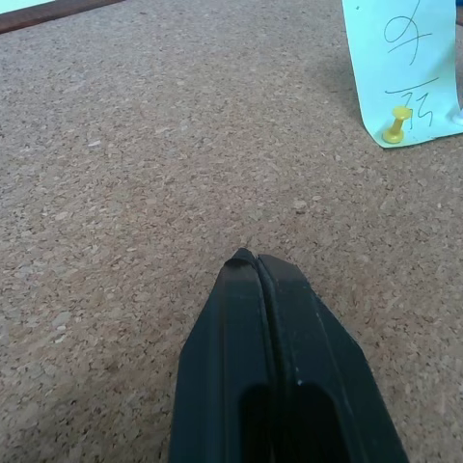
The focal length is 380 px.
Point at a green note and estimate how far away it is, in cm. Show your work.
Pixel: (403, 59)
Edges: (354, 77), (455, 58)
Size in the image = √((455 − 354)² + (77 − 58)²) = 103 px
Real size ≈ 4.3 cm
Depth = focal length × real size ÷ size in the image = 380 × 4.3 ÷ 103 = 15.9 cm
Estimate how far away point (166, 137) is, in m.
0.142
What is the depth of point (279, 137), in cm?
14.5
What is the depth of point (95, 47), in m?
0.184
